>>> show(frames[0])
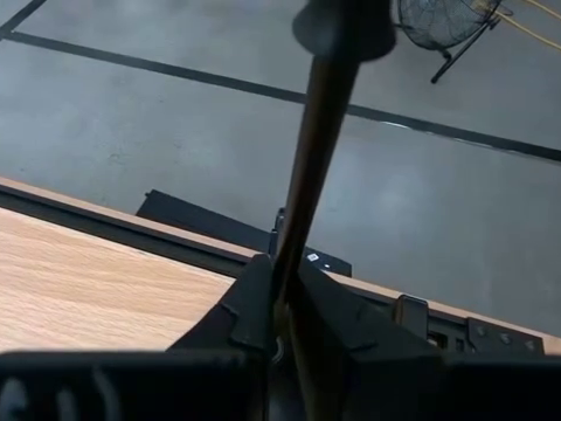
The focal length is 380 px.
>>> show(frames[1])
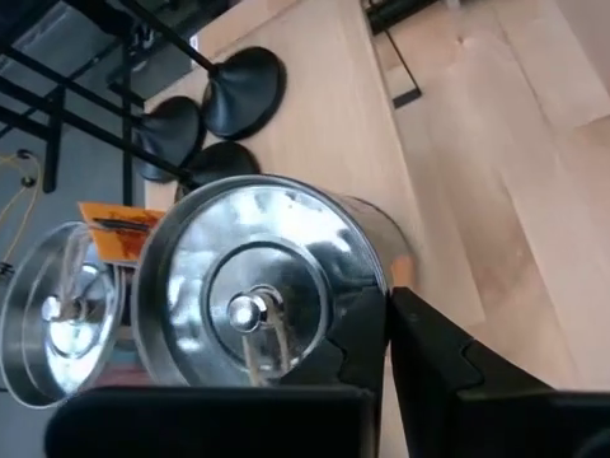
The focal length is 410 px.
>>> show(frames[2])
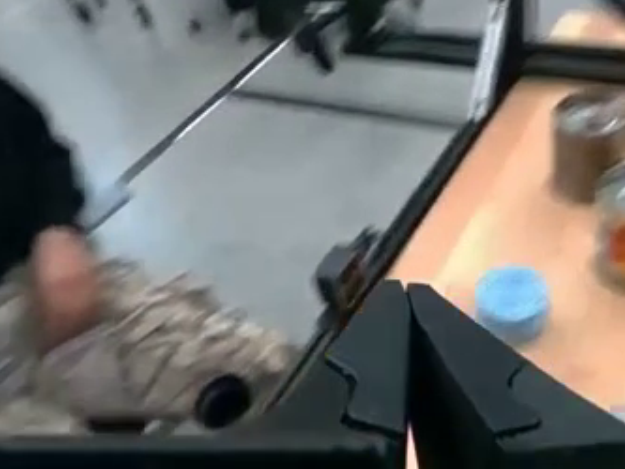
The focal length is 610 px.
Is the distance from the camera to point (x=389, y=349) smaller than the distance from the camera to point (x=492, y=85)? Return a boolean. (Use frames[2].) true
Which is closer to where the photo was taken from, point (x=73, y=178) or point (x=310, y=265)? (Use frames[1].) point (x=310, y=265)
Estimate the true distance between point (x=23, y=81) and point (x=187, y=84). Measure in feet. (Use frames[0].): 2.5
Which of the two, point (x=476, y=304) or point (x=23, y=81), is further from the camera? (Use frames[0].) point (x=23, y=81)
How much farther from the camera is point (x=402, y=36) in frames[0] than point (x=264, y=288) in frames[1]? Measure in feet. 6.7
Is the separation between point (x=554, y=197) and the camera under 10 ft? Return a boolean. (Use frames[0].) true
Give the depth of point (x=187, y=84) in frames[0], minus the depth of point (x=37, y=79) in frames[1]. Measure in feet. -4.1
